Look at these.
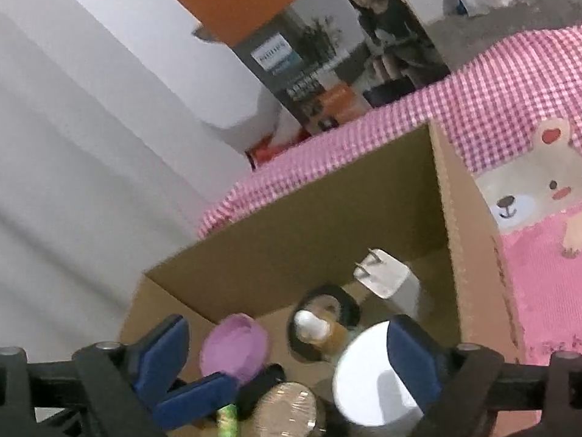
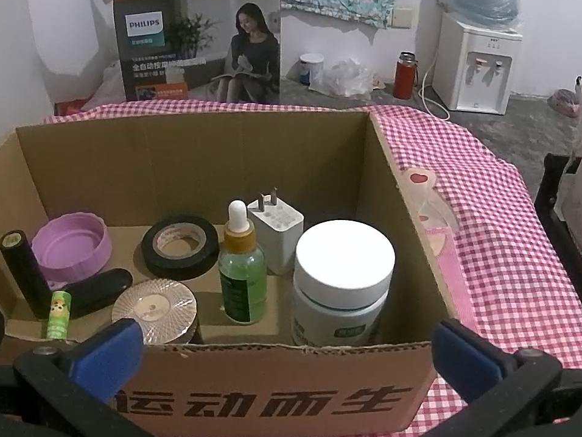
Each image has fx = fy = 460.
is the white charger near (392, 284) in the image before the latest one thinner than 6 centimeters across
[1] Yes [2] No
1
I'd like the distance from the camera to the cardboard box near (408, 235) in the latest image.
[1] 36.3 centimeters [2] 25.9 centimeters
2
